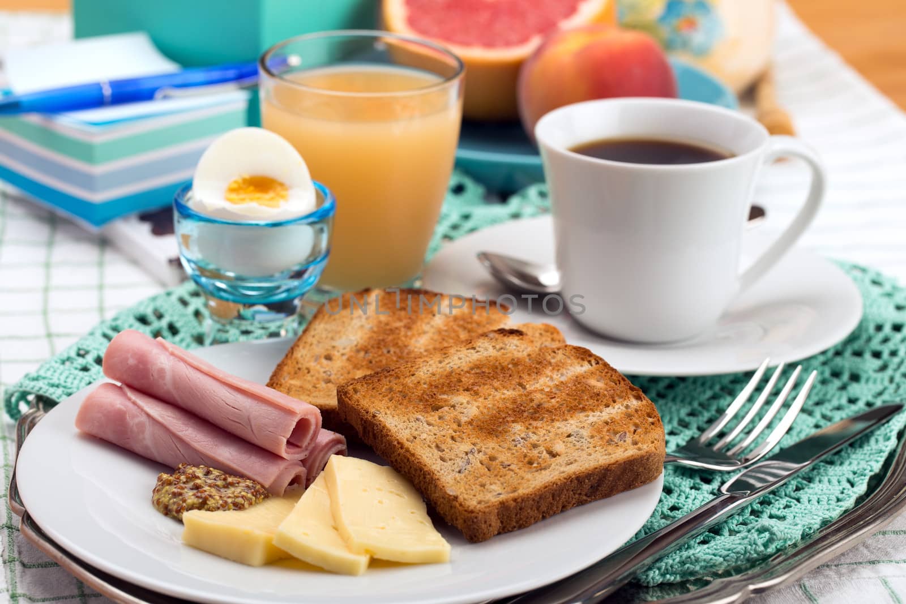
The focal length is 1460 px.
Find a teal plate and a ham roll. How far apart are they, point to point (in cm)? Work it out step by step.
Teal plate: pixel (524, 159), depth ≈ 65.3 cm
Ham roll: pixel (180, 437), depth ≈ 42.6 cm
Offset across the image ≈ 15.2 cm
Depth offset = 65.3 - 42.6 = 22.7 cm
Distance = sqrt(offset across the image^2 + depth offset^2) = sqrt(15.2^2 + 22.7^2) = 27.3 cm
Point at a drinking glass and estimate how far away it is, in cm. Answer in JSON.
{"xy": [370, 140], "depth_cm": 54.3}
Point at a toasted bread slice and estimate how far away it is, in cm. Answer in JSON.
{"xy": [508, 429], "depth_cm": 43.3}
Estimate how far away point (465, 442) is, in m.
0.429
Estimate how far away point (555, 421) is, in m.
0.439
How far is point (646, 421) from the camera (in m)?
0.440
